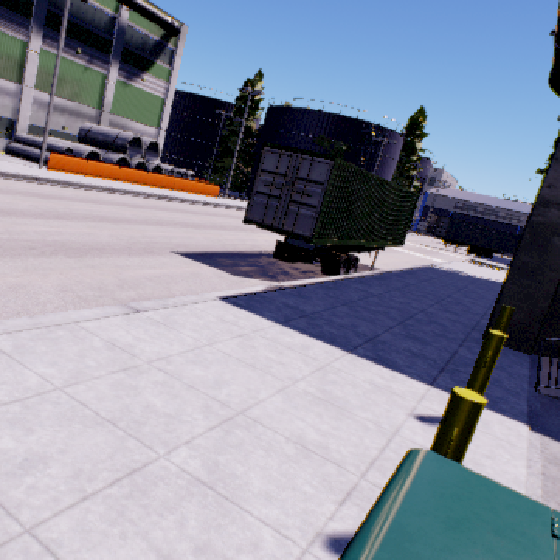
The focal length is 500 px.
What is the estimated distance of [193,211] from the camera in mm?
28126

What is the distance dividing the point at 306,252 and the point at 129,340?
1240 cm

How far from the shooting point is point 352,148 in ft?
203

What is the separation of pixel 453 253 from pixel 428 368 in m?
53.2

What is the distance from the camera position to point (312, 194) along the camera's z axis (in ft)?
45.5

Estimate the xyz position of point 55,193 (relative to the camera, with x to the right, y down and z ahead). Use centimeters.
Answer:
(-973, -375, 2011)

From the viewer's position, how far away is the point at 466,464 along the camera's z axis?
17.7ft

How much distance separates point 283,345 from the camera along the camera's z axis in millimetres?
7526

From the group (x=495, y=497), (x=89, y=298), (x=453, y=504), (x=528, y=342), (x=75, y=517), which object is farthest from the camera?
(x=528, y=342)

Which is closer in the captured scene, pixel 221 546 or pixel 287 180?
pixel 221 546

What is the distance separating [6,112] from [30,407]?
3680 centimetres

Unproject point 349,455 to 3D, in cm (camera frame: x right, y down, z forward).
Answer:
(61, 164, 481)

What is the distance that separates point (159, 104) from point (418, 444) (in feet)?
156

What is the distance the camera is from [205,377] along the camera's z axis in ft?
18.1

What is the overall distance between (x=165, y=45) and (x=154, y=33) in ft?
6.25

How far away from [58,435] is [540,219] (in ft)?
36.5

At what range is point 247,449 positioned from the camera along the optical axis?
433cm

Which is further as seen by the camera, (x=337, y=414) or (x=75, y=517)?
(x=337, y=414)

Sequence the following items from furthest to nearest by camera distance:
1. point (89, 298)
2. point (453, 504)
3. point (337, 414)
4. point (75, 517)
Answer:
point (89, 298)
point (337, 414)
point (75, 517)
point (453, 504)

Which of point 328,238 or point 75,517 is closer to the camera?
point 75,517

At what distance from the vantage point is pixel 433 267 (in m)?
29.1

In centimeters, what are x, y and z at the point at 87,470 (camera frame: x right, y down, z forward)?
(-137, 136, 335)

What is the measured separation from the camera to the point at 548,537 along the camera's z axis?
7.73 ft
